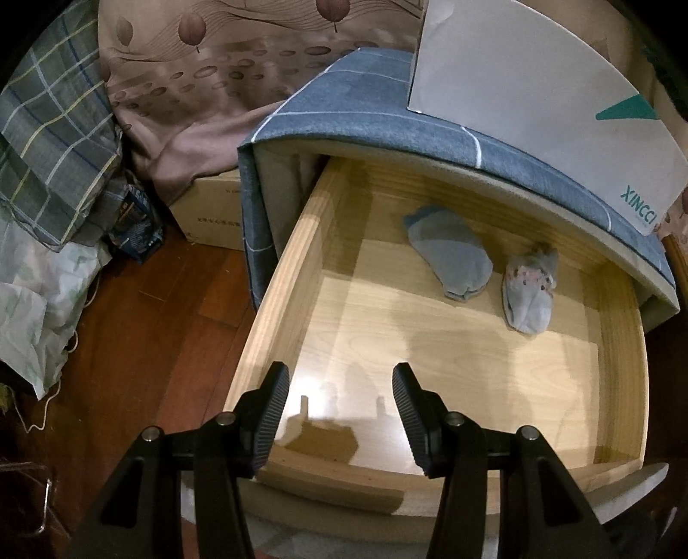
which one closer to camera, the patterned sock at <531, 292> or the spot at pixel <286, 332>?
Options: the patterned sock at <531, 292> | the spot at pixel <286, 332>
the spot at pixel <286, 332>
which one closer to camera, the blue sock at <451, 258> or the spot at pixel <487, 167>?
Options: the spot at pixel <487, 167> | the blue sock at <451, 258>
the spot at pixel <487, 167>
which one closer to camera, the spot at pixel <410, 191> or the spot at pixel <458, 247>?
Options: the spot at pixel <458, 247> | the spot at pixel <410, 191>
the spot at pixel <458, 247>
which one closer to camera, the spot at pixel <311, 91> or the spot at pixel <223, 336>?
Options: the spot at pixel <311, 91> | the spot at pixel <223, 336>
the spot at pixel <311, 91>
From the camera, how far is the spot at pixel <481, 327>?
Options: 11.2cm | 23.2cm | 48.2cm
23.2cm
